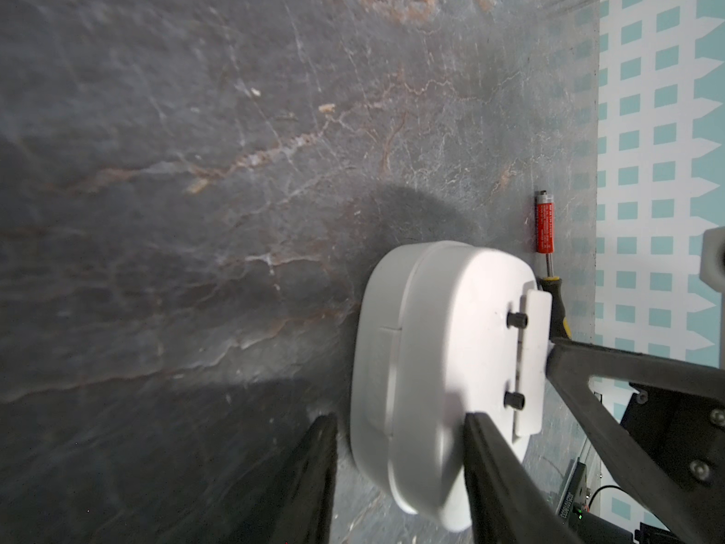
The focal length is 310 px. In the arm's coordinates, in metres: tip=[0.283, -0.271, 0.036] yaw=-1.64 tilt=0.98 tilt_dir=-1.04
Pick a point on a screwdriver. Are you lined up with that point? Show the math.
Screwdriver: pixel (544, 227)
Going straight down, the gripper lands at: (394, 434)
Error right in the picture ≈ 0.215 m
Error up in the picture ≈ 0.079 m
Picture right, in the arm's axes = (cos(yaw), sin(yaw)) = (cos(-1.64), sin(-1.64)) = (-0.069, -0.998)
Picture up, in the arm's axes = (-sin(yaw), cos(yaw)) = (0.998, -0.069)
Move = error right × picture right + error up × picture up = 0.215 × (-0.069, -0.998) + 0.079 × (0.998, -0.069) = (0.064, -0.220) m
New position = tip + move = (0.283, -0.271) + (0.064, -0.220) = (0.347, -0.491) m
Length of the move = √(0.064² + (-0.220)²) = 0.229 m
Lined up (within 0.02 m)? 0.229 ≥ 0.02, so no
